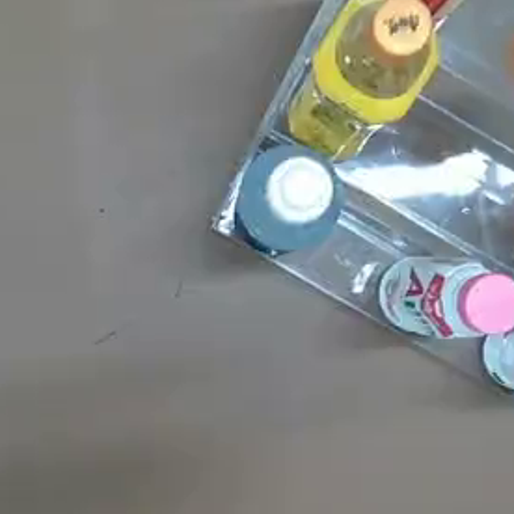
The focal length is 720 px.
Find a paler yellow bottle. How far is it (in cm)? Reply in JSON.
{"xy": [377, 54], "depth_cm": 34.7}
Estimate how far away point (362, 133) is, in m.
0.461
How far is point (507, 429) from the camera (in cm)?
66.7
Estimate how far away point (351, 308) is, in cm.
65.8
